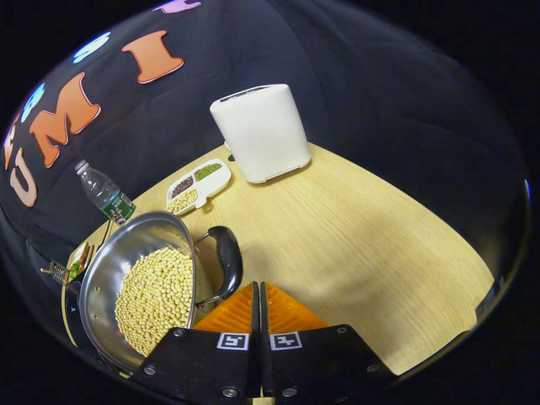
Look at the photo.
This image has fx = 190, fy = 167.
The distance from the spot at x=292, y=132 to the divided tray at x=198, y=180 is 22.8 cm.
The spot at x=318, y=292 is at a depth of 14.0 cm.
Comparing how far the white toaster at x=261, y=132 and the divided tray at x=198, y=180 are from the camera, the farther is the divided tray.
Looking through the camera, the spot at x=145, y=195 is about 45.3 cm away.
Given the spot at x=322, y=325 and the spot at x=292, y=132, the farther one from the lens is the spot at x=292, y=132.
